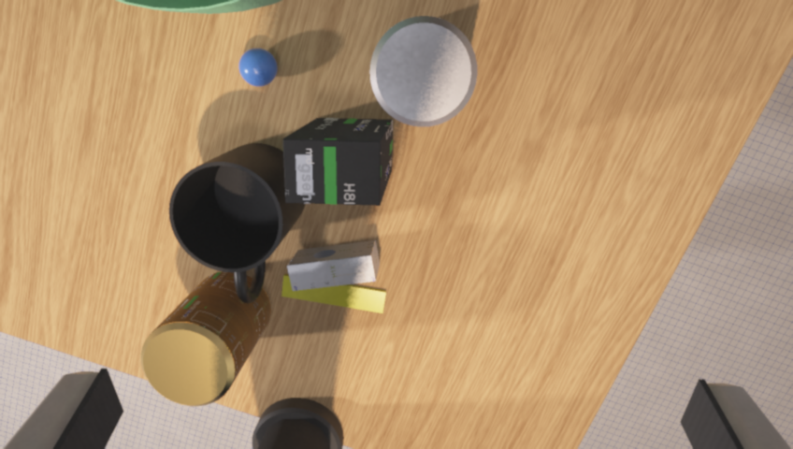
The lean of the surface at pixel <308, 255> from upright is 0°.
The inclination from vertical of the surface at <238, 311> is 0°.
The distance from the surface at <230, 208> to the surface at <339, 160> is 173 millimetres.
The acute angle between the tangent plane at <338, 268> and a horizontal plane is 0°.
